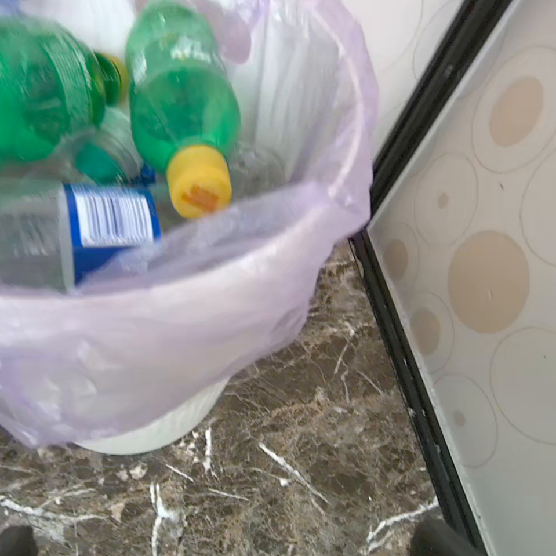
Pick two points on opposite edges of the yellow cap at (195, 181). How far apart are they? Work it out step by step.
True size: about 2.9 cm
Opposite edges: (169, 187), (229, 174)
Size in the image = sqrt((229 - 169)^2 + (187 - 174)^2) = 61 px
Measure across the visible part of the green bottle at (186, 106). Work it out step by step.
True size: about 5.8 cm
Opposite edges: (131, 111), (237, 102)
Size in the image = sqrt((237 - 131)^2 + (111 - 102)^2) = 106 px
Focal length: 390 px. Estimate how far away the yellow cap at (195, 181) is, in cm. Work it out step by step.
Distance from the camera = focal length * true size / size in the image = 390 * 2.9 / 61 = 18.5 cm
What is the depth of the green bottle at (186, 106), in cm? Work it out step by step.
Distance from the camera = focal length * true size / size in the image = 390 * 5.8 / 106 = 21.3 cm
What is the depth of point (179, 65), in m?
0.203
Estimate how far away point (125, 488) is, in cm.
36.6
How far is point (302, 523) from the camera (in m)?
0.374
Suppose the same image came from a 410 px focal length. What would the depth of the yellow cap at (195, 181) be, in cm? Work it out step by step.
Distance from the camera = focal length * true size / size in the image = 410 * 2.9 / 61 = 19.5 cm
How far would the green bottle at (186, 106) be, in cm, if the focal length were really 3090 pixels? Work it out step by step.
Distance from the camera = focal length * true size / size in the image = 3090 * 5.8 / 106 = 169.1 cm
